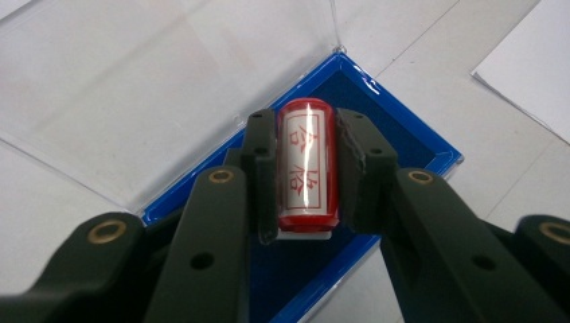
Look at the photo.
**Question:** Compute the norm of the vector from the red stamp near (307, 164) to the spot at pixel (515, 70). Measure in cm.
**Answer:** They're about 15.1 cm apart.

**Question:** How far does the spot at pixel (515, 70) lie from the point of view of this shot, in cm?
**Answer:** It's 16.6 cm away.

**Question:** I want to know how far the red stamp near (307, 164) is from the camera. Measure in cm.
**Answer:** Approximately 10.0 cm.

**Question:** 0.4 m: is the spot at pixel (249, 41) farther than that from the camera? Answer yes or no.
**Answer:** no

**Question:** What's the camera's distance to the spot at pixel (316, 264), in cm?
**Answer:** Around 12.8 cm.

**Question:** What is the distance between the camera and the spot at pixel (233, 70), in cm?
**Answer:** It's about 17.5 cm away.

